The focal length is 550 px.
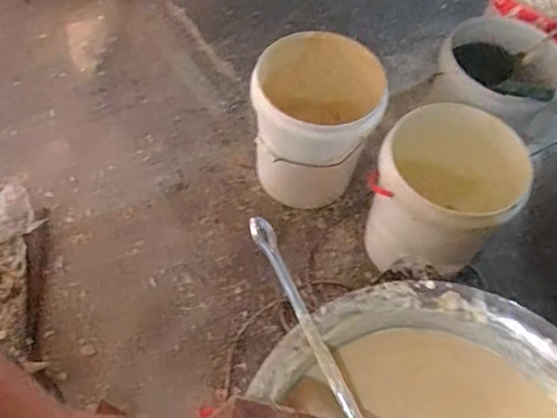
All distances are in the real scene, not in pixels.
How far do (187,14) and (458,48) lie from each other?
0.781 m

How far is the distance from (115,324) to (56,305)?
14.8cm

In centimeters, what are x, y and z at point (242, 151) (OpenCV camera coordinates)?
(-9.6, -15.7, 147.9)

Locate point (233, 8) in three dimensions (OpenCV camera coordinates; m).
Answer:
(-0.137, -0.602, 1.641)

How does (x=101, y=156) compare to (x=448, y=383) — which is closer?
(x=448, y=383)

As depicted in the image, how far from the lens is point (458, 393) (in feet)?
2.375

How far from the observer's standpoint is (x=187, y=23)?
1616 millimetres

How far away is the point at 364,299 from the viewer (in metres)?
0.625

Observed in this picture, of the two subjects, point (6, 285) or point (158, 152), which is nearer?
point (6, 285)

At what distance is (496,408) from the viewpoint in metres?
0.698

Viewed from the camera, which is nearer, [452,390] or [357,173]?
[452,390]

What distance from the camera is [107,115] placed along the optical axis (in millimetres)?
1541

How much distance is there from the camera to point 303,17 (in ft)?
5.790

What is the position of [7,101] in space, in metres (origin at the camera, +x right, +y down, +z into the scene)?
(-0.749, -0.296, 1.512)

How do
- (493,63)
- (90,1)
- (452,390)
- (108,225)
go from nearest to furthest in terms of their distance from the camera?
(452,390) → (493,63) → (108,225) → (90,1)

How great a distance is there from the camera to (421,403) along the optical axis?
741 mm

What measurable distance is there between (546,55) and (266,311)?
0.868m

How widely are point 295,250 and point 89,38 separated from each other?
857mm

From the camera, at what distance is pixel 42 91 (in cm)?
154.1

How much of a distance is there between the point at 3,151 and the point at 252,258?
2.377ft

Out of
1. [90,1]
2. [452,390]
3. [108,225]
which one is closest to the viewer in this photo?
[452,390]

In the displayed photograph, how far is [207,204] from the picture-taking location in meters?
1.444

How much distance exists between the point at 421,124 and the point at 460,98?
4.01 inches
